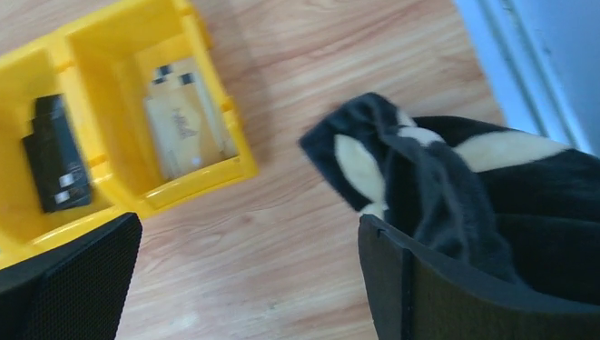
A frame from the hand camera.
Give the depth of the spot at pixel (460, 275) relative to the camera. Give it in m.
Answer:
I'd estimate 0.092 m.
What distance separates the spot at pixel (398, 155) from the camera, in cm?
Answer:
The camera is 34.7 cm from the spot at pixel (398, 155).
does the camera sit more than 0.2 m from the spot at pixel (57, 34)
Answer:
yes
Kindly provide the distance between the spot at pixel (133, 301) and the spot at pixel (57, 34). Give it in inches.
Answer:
Best guess: 10.3 in.
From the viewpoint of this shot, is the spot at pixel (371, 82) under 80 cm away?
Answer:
yes
